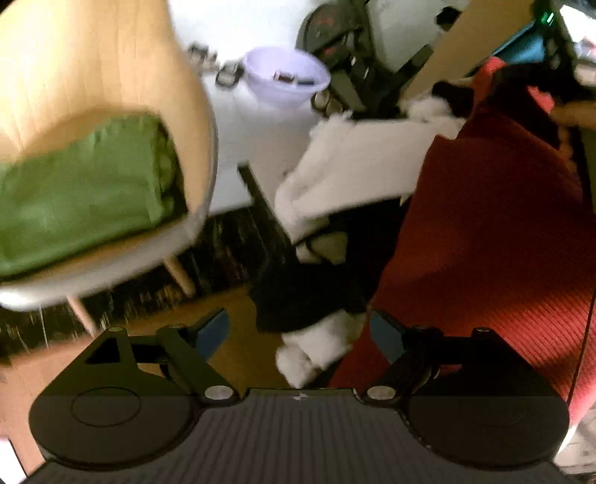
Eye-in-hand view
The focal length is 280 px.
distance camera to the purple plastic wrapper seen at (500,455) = Can't see any purple plastic wrapper
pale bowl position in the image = (287,78)
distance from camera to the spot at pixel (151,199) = 39.2 cm
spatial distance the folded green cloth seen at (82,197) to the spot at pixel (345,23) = 132.5 cm
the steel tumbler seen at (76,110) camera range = No steel tumbler in view
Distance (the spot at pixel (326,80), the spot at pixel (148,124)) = 100.2 cm
